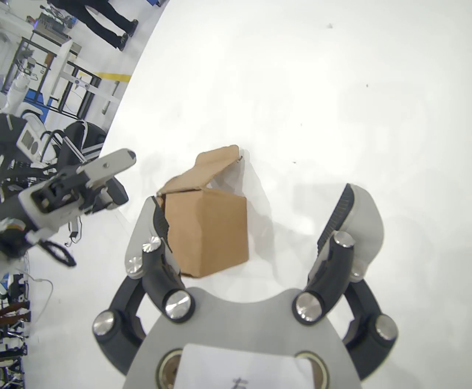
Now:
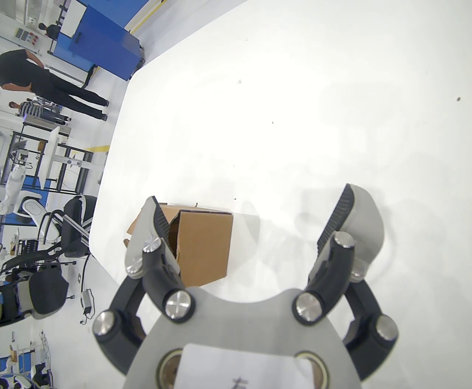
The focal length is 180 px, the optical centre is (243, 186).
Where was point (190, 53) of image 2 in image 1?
out of view
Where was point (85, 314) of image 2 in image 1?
[71, 237]
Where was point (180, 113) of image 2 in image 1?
[238, 45]
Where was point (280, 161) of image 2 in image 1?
[372, 131]
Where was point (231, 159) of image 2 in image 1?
[302, 114]
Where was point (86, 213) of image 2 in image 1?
[87, 140]
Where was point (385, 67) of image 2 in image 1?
out of view
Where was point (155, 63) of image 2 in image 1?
out of view
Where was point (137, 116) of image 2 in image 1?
[176, 39]
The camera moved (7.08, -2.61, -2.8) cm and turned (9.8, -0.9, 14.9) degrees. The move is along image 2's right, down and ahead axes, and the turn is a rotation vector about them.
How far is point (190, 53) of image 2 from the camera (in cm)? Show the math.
In image 1: out of view, so can't triangulate
Depth ≈ 40.6 cm
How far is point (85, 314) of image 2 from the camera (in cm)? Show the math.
In image 1: (71, 237)
Lens distortion: too large to triangulate
Depth ≈ 211.8 cm
